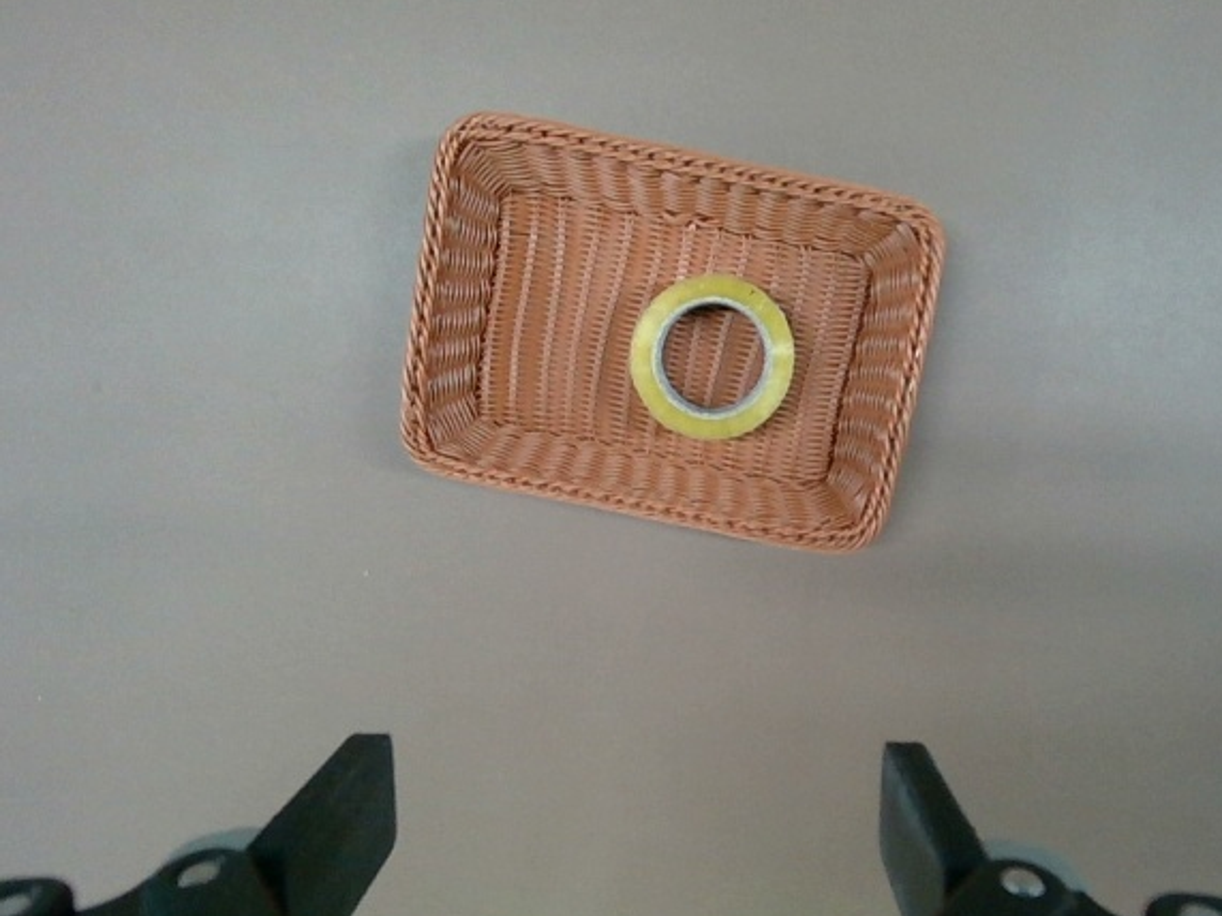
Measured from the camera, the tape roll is 23.0 inches away.
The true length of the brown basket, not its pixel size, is 13.6 inches.
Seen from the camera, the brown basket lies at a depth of 24.0 inches.
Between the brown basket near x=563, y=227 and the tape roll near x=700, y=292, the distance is 4.6 inches.
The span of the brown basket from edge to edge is 9.7 inches.
